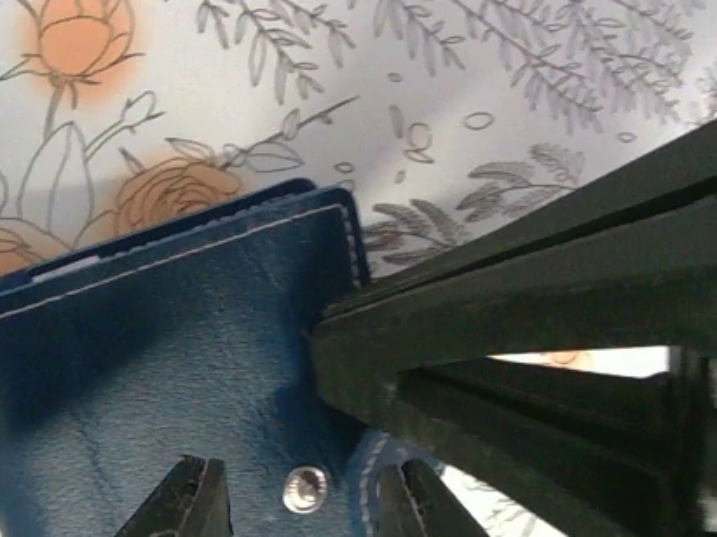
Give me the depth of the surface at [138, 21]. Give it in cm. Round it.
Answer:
13 cm
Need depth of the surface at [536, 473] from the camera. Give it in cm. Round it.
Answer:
12 cm
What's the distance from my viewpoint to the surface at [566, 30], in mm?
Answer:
182 mm
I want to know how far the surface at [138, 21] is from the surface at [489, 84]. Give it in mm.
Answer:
81 mm
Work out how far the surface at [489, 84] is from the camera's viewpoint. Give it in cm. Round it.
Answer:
17 cm
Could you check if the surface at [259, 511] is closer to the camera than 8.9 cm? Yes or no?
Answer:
no
